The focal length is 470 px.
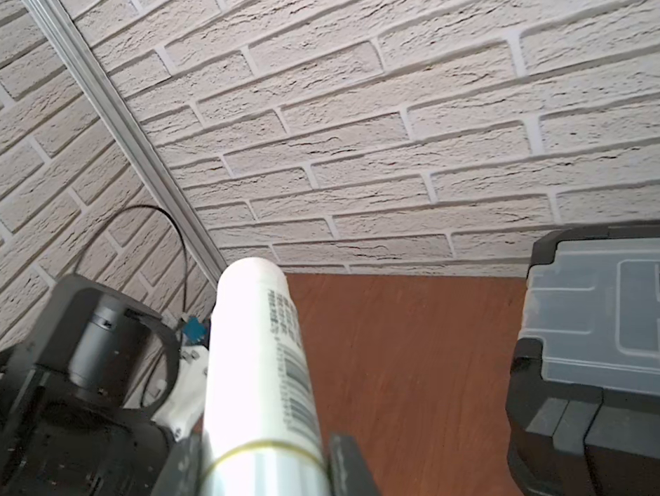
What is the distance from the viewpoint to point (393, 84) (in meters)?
0.564

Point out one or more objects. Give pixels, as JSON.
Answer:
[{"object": "glue stick", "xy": [261, 367]}]

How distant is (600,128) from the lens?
1.672 feet

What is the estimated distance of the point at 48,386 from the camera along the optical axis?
0.262 m

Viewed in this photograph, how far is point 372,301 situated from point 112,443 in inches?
19.58

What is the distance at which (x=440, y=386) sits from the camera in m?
0.604

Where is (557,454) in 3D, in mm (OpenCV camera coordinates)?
(142, 120, 338)

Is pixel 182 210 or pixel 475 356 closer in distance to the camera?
pixel 475 356

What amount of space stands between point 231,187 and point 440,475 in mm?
503

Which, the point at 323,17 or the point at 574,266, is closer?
the point at 574,266

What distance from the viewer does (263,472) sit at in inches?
2.98

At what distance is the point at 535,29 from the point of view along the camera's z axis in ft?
1.531

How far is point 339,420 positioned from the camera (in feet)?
2.050

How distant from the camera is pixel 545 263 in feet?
1.378

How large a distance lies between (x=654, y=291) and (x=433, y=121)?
0.290 m

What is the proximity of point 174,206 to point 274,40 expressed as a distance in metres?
0.404

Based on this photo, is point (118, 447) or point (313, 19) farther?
point (313, 19)

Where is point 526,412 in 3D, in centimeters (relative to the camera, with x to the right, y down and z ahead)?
(13.0, 10.1, 35.4)
